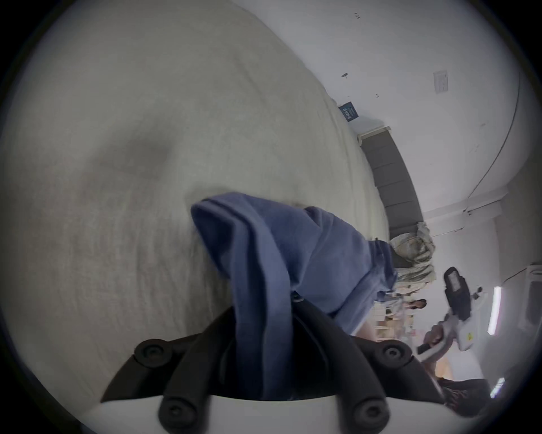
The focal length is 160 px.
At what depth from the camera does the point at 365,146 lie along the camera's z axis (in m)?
1.086

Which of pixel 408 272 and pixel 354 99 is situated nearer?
pixel 408 272

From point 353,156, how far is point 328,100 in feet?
1.007

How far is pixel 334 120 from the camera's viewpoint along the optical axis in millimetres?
475

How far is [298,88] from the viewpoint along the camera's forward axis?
0.271 meters

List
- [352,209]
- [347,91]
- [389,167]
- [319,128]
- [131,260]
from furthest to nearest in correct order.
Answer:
[389,167], [347,91], [352,209], [319,128], [131,260]

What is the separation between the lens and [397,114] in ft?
2.858

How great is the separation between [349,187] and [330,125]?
195mm

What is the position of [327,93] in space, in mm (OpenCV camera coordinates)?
(381, -843, 836)

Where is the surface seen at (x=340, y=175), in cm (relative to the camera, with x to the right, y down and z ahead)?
(14.9, -9.2, 32.0)

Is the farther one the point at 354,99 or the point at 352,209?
the point at 354,99

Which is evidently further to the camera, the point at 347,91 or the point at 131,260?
the point at 347,91

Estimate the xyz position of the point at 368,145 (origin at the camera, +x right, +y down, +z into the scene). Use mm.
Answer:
(786, -584, 1068)

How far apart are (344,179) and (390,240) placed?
2.580 feet

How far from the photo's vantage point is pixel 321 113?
0.344m

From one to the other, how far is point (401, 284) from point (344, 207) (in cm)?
85.7

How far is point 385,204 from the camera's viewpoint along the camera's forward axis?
0.907 meters

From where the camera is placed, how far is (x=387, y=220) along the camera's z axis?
34.30 inches

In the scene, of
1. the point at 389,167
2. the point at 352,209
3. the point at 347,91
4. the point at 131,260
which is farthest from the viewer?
the point at 389,167

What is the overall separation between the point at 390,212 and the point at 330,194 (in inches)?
36.61

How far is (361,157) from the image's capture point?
78.6 centimetres

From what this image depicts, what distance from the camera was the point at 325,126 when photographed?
1.103 feet

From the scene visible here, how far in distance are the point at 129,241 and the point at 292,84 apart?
0.359 meters
